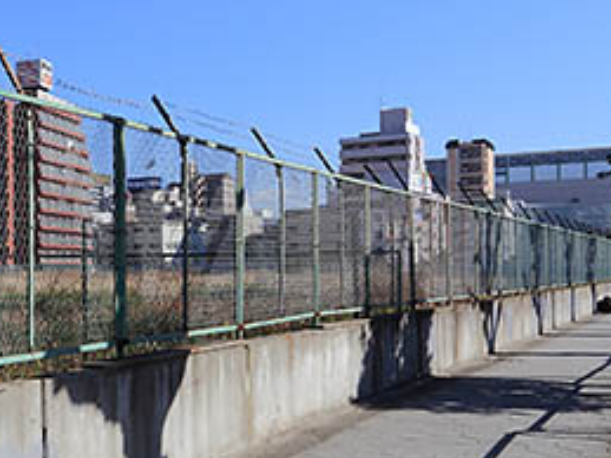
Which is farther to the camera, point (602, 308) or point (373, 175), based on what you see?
point (602, 308)

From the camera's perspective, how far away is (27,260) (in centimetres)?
523

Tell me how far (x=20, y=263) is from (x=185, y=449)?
229 cm

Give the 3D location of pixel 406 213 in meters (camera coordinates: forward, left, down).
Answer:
(13.83, -1.48, -0.23)

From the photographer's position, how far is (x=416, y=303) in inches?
547

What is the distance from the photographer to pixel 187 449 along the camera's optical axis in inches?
266

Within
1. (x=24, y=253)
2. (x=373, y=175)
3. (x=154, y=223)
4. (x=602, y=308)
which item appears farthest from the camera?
(x=602, y=308)

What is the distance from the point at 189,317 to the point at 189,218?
85cm

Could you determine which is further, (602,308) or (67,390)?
(602,308)

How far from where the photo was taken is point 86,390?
17.8 feet

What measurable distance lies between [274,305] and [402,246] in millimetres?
4526

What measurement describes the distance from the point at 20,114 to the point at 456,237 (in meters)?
12.1

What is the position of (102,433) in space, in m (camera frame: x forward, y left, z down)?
(5.60, 1.30, 1.32)

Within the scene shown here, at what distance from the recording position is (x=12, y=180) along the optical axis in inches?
205

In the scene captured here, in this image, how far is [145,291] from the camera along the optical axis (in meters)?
6.74

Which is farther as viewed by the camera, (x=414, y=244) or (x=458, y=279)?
(x=458, y=279)

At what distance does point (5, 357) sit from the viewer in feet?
16.3

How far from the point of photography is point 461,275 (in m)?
16.8

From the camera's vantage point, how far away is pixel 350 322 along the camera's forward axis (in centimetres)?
1076

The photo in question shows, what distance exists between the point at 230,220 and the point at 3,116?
3304mm

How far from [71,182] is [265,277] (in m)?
3.35

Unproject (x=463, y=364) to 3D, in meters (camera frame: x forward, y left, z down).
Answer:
(15.67, -2.61, 2.30)

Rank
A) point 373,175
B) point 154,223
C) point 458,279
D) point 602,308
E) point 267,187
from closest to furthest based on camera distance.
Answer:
point 154,223, point 267,187, point 373,175, point 458,279, point 602,308
